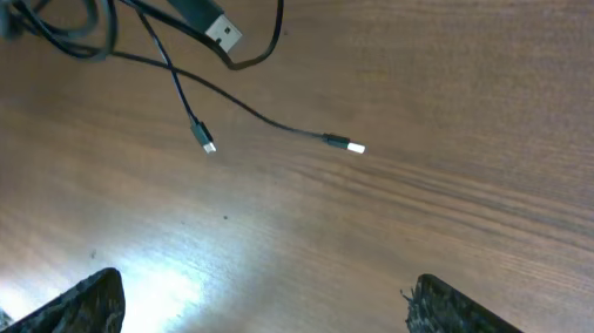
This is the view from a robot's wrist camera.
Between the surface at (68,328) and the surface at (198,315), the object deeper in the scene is the surface at (198,315).
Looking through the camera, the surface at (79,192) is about 58.1 centimeters away.
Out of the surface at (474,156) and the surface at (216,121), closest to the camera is the surface at (474,156).
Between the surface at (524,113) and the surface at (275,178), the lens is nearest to the surface at (524,113).
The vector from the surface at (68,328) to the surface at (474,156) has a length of 31.1 centimeters.
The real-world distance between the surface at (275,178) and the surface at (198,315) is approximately 19.6 centimeters.
